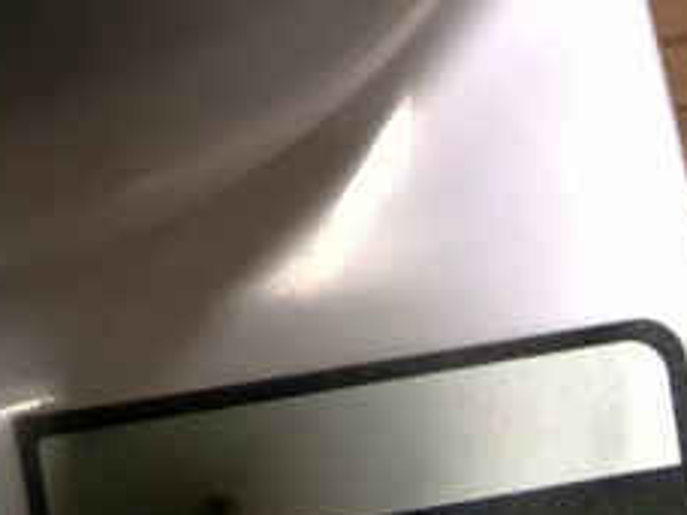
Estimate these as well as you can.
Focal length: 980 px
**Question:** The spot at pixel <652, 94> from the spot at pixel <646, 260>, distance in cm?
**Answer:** 1.8 centimeters

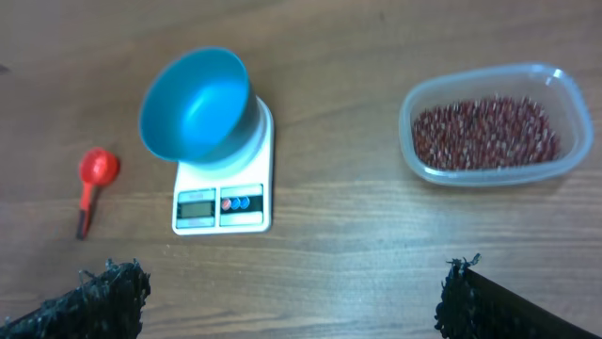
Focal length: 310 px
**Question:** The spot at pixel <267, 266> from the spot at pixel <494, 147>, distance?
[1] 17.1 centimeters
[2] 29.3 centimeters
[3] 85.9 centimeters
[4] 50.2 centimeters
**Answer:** [2] 29.3 centimeters

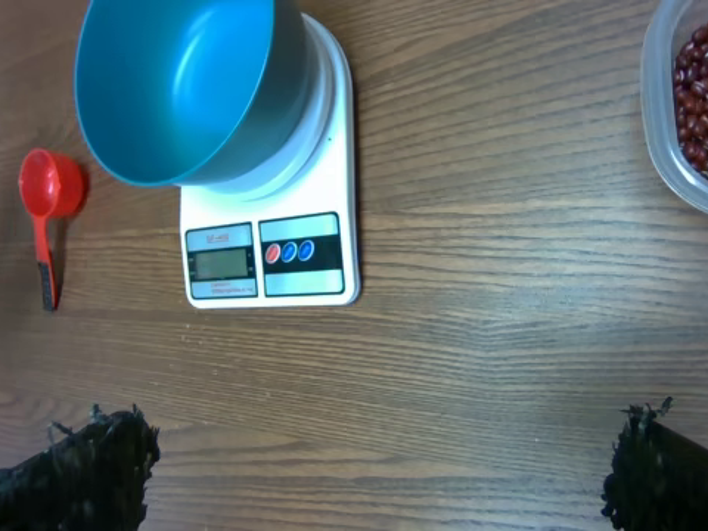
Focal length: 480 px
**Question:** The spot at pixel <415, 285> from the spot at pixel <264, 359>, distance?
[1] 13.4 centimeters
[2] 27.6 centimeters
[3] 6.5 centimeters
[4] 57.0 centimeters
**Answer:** [1] 13.4 centimeters

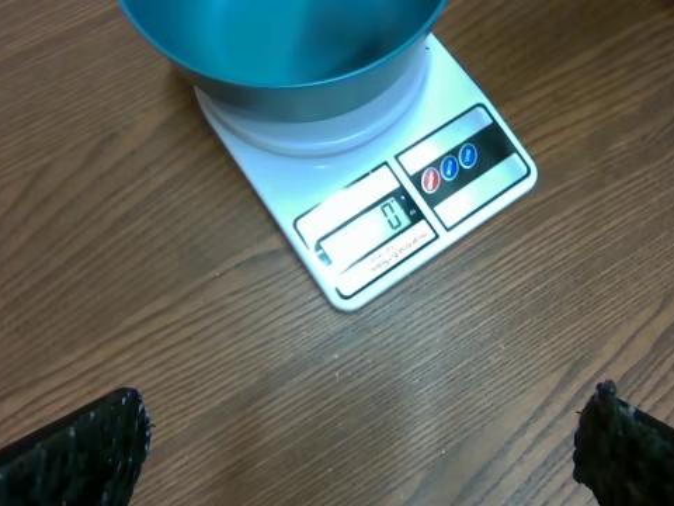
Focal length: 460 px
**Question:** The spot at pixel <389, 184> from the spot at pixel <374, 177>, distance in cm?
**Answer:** 1.0 centimeters

